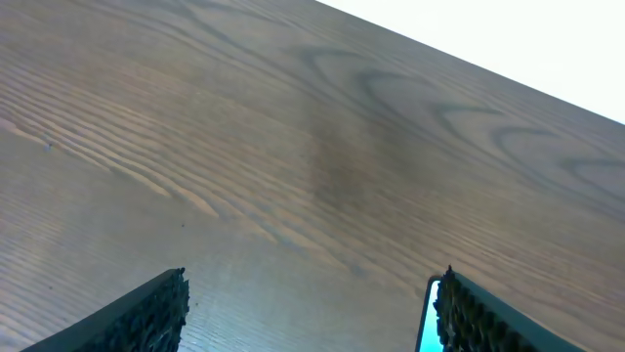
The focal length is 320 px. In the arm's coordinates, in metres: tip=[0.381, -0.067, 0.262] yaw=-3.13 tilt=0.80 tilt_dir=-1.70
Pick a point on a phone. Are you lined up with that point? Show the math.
Phone: at (427, 328)
Spot straight below the gripper: (279, 286)
Gap right in the picture ≈ 0.167 m
Gap up in the picture ≈ -0.044 m
Picture right, in the arm's axes = (cos(yaw), sin(yaw)) = (cos(-3.13), sin(-3.13)) = (-1.000, -0.012)
Picture up, in the arm's axes = (-sin(yaw), cos(yaw)) = (0.012, -1.000)
Move = gap right × picture right + gap up × picture up = 0.167 × (-1.000, -0.012) + (-0.044) × (0.012, -1.000) = (-0.168, 0.042) m
New position = tip + move = (0.381, -0.067) + (-0.168, 0.042) = (0.213, -0.025) m
Distance to move = √((-0.168)² + 0.042²) = 0.173 m
Lined up (within 0.02 m)? 0.173 ≥ 0.02, so no
